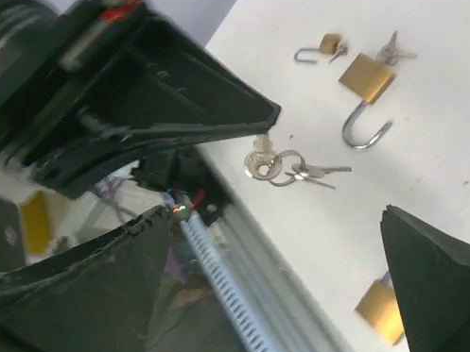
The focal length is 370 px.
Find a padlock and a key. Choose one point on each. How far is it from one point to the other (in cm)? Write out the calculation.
Padlock: at (368, 77), depth ≈ 49.9 cm
Key: at (313, 172), depth ≈ 52.7 cm
Offset in the image plane ≈ 14.7 cm
Depth offset = 52.7 − 49.9 = 2.8 cm
Total distance = √(offset in the image plane² + depth offset²) = √(14.7² + 2.8²) = 15.0 cm
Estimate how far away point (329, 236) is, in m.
0.49
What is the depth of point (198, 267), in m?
0.63
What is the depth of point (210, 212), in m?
0.64
